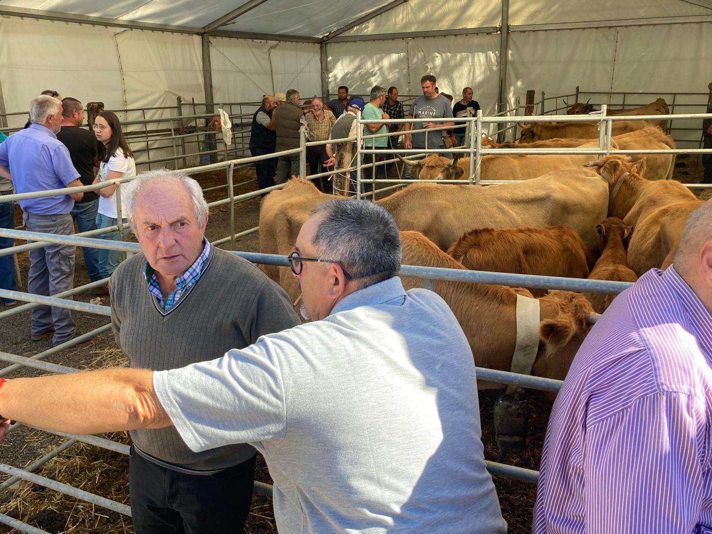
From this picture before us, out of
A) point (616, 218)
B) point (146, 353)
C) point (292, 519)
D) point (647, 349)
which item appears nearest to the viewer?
point (647, 349)

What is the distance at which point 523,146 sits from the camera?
8.71 meters

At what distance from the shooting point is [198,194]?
6.66 feet

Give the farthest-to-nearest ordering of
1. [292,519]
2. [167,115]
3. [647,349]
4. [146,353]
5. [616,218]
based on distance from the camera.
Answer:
[167,115] → [616,218] → [146,353] → [292,519] → [647,349]

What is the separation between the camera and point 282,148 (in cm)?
944

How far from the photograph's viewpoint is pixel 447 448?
1.30 meters

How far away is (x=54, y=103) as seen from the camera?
4740mm

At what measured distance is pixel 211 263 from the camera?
1.91m

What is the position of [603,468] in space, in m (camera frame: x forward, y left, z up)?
(1.05, -0.41, -0.33)

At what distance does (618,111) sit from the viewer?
559 inches

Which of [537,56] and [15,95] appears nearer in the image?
[15,95]

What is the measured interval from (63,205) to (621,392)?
15.1 ft

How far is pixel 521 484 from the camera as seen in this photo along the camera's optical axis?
3.17 m

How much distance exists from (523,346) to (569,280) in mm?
1257

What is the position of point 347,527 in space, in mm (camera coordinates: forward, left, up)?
(1247, 16, -510)

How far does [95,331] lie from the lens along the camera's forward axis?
309cm

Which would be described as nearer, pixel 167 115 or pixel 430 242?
pixel 430 242

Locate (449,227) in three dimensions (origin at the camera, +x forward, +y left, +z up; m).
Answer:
(5.32, -0.78, 0.33)

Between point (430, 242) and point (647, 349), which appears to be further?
point (430, 242)

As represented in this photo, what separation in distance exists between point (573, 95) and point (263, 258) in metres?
15.1

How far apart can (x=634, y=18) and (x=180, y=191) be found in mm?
15763

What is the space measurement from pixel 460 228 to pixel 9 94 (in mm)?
7919

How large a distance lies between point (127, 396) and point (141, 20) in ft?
40.1
